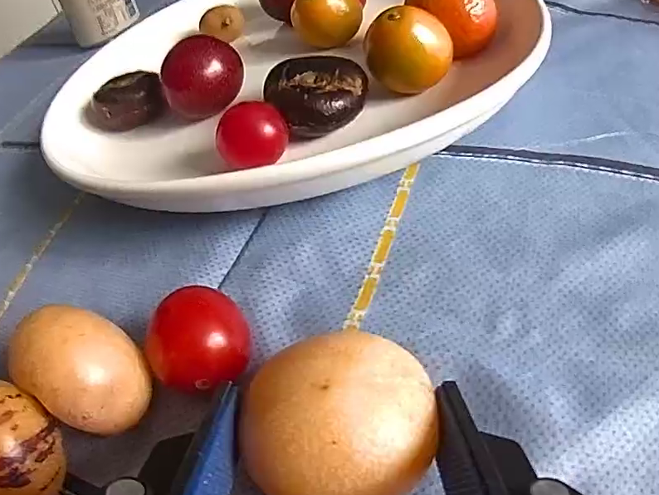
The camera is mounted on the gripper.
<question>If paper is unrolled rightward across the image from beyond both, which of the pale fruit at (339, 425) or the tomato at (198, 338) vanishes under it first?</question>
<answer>the tomato</answer>
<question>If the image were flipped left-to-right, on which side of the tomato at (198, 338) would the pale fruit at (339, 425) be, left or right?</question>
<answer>left</answer>
